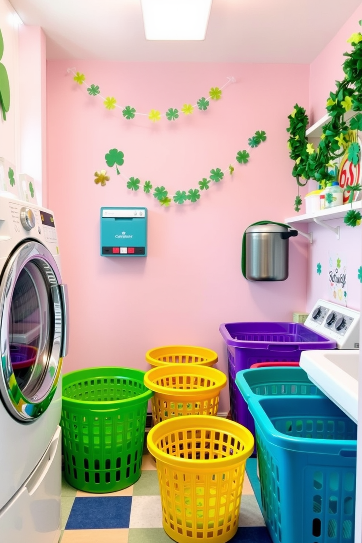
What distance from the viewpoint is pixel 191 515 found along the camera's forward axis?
1.68 metres

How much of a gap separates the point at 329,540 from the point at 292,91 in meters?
2.45

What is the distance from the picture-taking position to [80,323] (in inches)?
108

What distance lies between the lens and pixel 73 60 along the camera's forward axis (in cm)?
267

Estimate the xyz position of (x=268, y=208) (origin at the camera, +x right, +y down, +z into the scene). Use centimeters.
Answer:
(57, -41, 278)

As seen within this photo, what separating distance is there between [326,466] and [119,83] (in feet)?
7.88

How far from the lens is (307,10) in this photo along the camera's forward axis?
2133mm

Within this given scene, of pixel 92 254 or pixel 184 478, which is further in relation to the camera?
pixel 92 254

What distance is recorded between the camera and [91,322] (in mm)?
2748

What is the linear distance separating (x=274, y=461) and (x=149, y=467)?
107 centimetres

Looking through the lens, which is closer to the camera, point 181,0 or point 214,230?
point 181,0

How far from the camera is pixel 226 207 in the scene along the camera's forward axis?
2756mm

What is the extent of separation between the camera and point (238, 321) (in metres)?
2.81

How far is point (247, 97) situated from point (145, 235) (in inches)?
43.4

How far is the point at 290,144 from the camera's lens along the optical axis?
268 centimetres

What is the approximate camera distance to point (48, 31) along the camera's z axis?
7.75 ft

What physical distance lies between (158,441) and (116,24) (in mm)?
2111

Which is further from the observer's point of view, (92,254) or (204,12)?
(92,254)

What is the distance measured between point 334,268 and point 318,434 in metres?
1.03

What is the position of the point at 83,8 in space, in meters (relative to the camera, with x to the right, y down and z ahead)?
(-0.49, -1.31, 2.13)

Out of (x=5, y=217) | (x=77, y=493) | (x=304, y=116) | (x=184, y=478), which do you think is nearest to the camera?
(x=5, y=217)

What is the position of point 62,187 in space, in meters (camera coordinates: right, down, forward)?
(-0.75, -0.53, 2.69)

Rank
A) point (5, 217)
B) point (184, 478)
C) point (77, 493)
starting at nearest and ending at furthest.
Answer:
point (5, 217)
point (184, 478)
point (77, 493)
